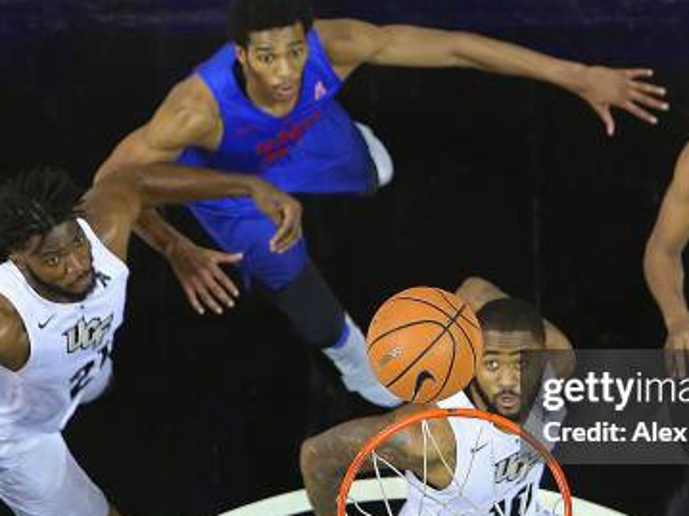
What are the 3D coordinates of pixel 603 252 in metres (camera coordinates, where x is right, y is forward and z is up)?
(0.91, 14.36, 0.02)

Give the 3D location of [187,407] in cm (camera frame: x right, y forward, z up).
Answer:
(-55, 1435, -52)

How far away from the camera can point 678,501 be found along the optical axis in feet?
46.6

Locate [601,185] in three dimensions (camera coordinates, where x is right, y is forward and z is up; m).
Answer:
(0.90, 14.40, 0.26)

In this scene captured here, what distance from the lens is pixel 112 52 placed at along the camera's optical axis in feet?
47.8

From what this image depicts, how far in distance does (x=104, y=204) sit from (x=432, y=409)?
1.39 metres

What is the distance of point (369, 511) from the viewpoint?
13.2 meters

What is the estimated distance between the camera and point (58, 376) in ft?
45.8

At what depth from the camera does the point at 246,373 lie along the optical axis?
14.4m

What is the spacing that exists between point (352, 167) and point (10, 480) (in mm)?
1632

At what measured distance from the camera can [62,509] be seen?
14093mm

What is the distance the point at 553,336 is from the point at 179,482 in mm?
1392

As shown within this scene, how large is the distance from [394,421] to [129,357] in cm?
98

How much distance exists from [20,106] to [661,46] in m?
2.27

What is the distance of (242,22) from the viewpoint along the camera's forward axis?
14403 mm

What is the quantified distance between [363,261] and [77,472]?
49.1 inches

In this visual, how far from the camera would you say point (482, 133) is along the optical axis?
47.6 ft

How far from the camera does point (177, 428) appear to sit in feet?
47.0
